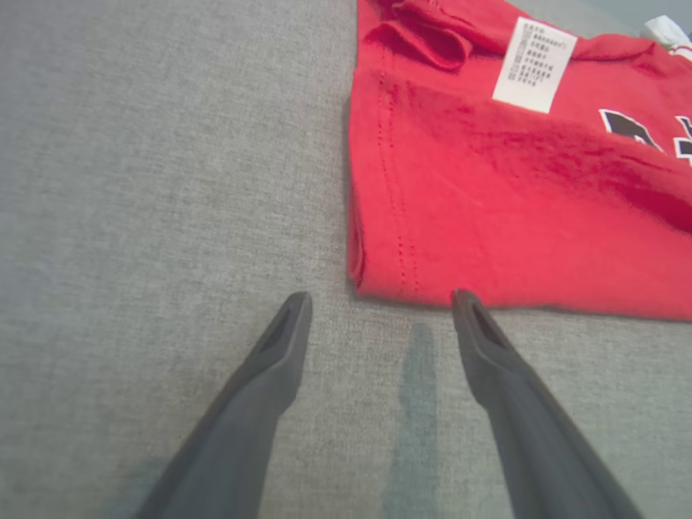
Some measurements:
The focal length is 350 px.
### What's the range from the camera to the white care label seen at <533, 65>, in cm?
~13.8 cm.

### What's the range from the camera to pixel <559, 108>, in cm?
~18.3 cm.

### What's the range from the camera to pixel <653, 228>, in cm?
~15.2 cm.

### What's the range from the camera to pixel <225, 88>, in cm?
~14.3 cm.

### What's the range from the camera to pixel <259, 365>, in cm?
~7.9 cm.

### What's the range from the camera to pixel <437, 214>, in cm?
~13.2 cm.

